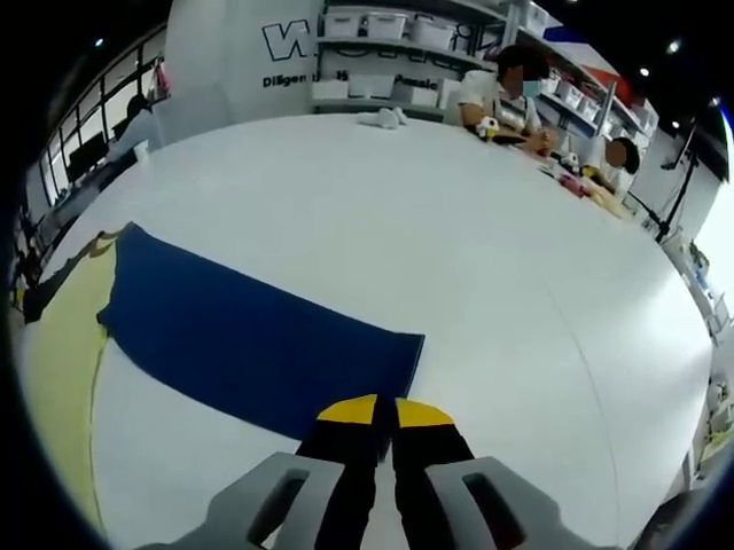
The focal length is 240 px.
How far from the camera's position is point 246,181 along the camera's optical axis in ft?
1.00

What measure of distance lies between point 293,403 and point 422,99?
7.217 ft

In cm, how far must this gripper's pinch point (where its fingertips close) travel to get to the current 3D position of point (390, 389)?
0.9

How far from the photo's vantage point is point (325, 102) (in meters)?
1.43

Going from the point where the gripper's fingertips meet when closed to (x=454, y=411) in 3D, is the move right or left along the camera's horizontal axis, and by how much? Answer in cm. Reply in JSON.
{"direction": "right", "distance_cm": 3.5}

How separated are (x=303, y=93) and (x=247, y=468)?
2.64 meters

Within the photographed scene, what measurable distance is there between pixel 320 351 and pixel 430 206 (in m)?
0.23

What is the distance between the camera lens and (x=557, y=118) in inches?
74.52

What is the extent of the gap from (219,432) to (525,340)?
23.6 centimetres

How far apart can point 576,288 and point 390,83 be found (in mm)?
2179

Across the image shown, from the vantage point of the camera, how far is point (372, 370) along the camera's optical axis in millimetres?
142

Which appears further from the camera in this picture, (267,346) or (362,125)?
(362,125)

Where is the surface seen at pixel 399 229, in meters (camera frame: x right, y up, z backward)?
(0.018, 0.061, -0.249)

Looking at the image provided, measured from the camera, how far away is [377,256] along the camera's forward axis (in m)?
0.22

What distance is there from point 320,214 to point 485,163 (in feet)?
1.43

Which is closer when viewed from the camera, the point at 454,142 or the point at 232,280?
the point at 232,280

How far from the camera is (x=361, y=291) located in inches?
7.52

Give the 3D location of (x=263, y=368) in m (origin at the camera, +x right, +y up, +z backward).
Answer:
(-0.076, -0.051, -0.136)

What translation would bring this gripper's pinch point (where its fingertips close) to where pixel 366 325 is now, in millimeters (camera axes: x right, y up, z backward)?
(-22, 29, -39)

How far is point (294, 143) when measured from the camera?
43.3 cm

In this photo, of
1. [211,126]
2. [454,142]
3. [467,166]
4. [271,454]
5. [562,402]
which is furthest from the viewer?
[211,126]

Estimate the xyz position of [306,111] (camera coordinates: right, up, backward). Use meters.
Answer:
(-0.744, 1.748, -1.849)

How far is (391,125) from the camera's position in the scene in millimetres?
565

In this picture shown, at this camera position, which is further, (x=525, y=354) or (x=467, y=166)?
(x=467, y=166)

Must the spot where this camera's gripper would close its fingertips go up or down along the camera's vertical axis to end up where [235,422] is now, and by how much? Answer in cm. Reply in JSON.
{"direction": "down", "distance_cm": 2.8}

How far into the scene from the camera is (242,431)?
11.1 cm

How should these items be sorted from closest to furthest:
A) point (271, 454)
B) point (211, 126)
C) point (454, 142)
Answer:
point (271, 454), point (454, 142), point (211, 126)
